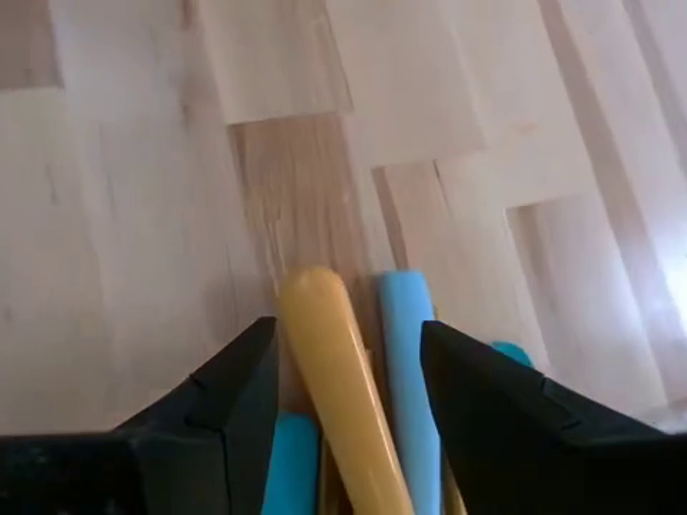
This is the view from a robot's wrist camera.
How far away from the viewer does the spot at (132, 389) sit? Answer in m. 0.122 m.
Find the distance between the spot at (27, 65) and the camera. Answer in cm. 12.7 cm.
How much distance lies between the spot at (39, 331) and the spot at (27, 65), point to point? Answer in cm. 7.6 cm.
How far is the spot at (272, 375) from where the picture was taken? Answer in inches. 3.4 in.
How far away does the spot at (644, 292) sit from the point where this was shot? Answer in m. 0.178 m.
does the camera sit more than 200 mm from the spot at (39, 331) No.
